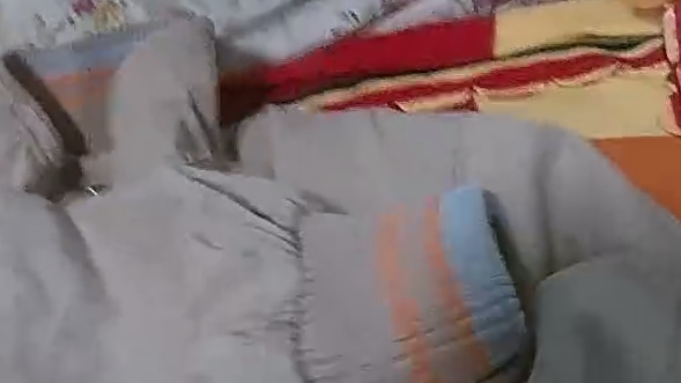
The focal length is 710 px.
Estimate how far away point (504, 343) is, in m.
0.153
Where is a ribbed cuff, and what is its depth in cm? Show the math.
Position in the image: (407, 295)
Opposite edges: (299, 333), (505, 268)
Apparent span = sqrt((505 - 299)^2 + (333 - 268)^2) = 216 px
Actual span: about 5.1 cm
Distance from the camera = focal length * actual span / apparent span = 710 * 5.1 / 216 = 16.8 cm
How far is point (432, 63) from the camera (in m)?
0.299
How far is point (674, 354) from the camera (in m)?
0.132
